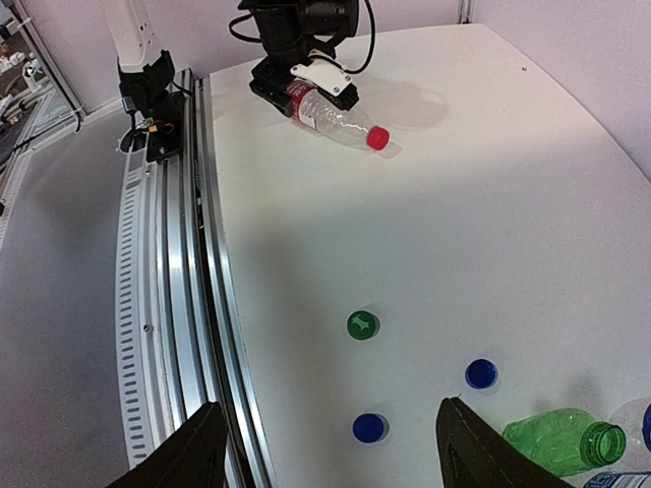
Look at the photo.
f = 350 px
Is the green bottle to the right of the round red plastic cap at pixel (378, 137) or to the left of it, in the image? Right.
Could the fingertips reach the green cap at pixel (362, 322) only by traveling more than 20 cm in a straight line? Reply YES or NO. YES.
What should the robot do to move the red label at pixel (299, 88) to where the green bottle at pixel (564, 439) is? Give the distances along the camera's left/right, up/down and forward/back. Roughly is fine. Right 20 cm, down 35 cm, back 26 cm.
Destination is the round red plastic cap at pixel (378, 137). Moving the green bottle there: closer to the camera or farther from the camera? Farther.
